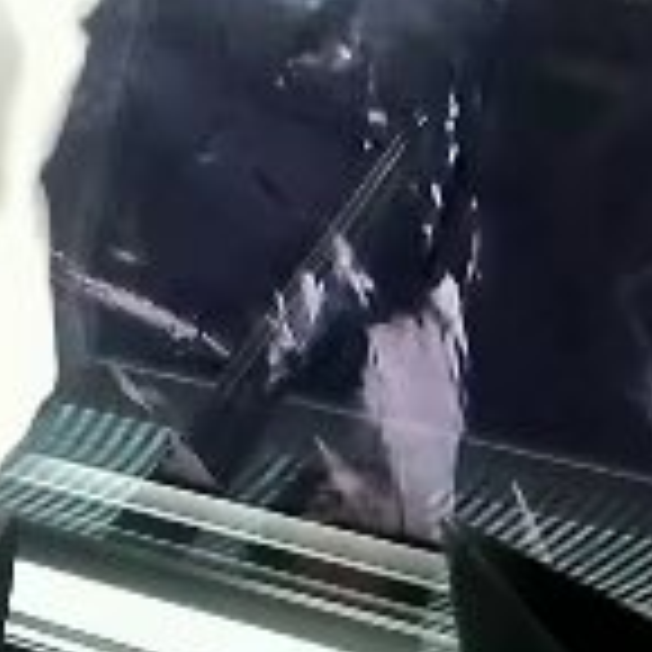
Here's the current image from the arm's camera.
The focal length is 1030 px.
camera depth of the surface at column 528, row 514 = 10.6 inches
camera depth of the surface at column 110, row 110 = 9.8 inches
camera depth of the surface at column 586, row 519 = 10.4 inches
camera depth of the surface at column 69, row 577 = 13.1 inches
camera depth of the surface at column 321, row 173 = 9.5 inches
